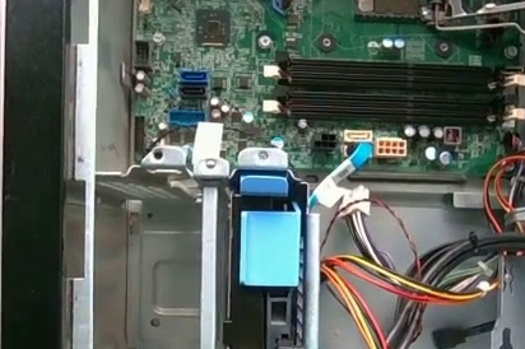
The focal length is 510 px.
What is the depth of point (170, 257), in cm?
33.1
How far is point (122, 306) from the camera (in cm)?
31.4
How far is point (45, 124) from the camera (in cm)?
15.7
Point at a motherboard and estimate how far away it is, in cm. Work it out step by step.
Position in the image: (289, 33)
Opposite edges: (135, 52), (517, 52)
Size in pixels = 517 - 135 = 382 px
Real size ≈ 24.2 cm
Depth = focal length · real size / size in pixels = 510 · 24.2 / 382 = 32.3 cm
